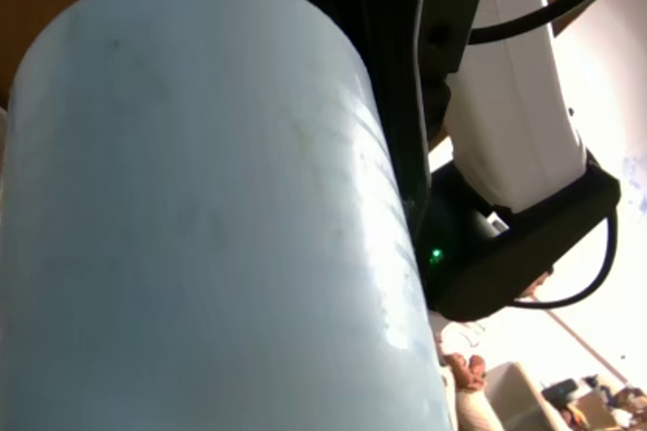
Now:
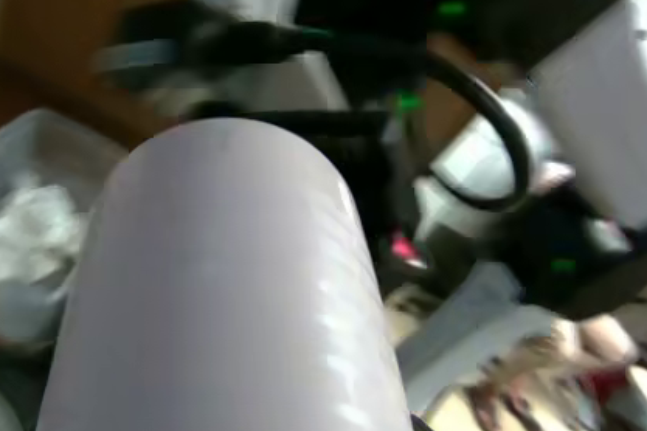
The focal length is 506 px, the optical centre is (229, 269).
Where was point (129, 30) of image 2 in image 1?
moved
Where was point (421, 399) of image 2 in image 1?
hidden
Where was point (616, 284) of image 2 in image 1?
moved
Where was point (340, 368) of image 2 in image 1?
moved
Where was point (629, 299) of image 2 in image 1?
moved
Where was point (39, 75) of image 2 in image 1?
out of view
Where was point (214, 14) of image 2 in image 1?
moved
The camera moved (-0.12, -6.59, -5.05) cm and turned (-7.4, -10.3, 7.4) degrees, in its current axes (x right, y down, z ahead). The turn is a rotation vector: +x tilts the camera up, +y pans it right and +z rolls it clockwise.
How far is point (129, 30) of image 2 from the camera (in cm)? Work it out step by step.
In image 1: it moved, so can't triangulate
Depth by eye ≈ 17.0 cm
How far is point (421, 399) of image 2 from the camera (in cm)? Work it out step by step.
In image 1: hidden, so can't triangulate
Depth by eye ≈ 49.2 cm
